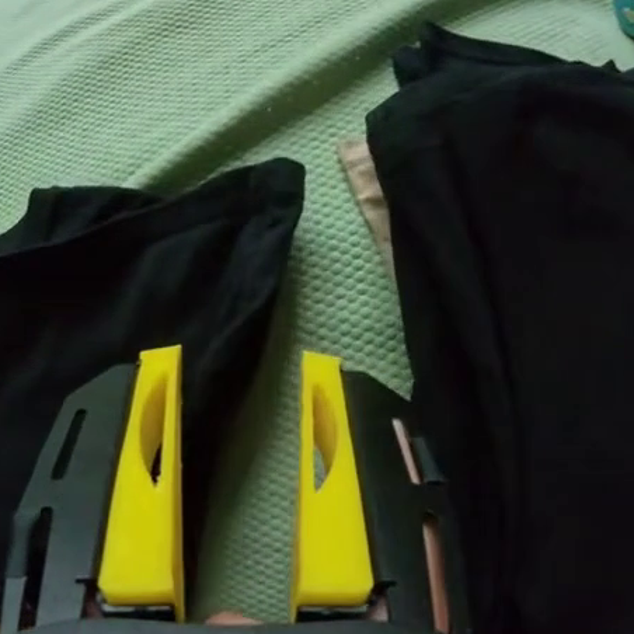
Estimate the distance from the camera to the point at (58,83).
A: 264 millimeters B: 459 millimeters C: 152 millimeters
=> A: 264 millimeters
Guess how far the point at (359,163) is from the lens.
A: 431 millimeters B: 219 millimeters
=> B: 219 millimeters
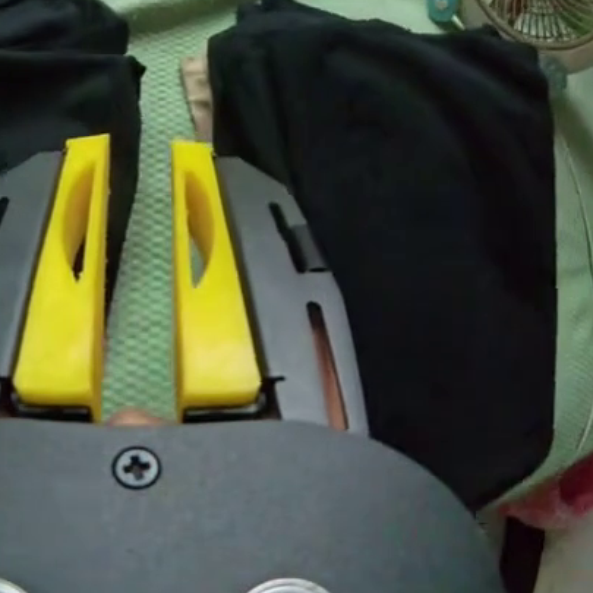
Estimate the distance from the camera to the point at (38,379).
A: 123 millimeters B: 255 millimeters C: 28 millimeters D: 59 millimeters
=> D: 59 millimeters
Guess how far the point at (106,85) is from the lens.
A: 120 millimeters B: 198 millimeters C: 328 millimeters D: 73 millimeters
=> B: 198 millimeters
